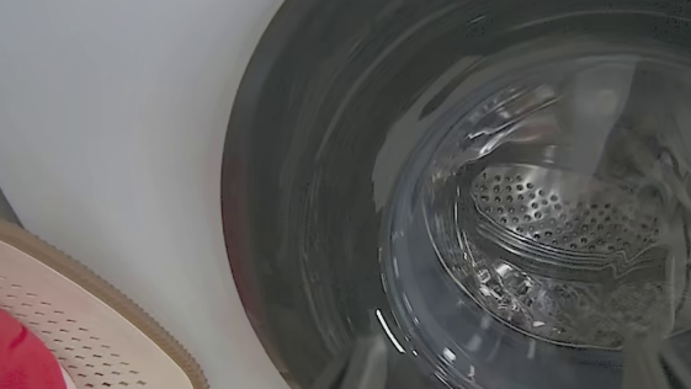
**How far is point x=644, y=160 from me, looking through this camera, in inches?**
14.7 inches

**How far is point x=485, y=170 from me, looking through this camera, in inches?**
16.4 inches

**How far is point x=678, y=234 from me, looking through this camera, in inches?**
15.3 inches

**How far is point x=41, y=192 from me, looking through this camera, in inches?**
21.0 inches

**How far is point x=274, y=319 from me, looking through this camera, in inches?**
18.7 inches

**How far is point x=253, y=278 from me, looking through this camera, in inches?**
18.2 inches

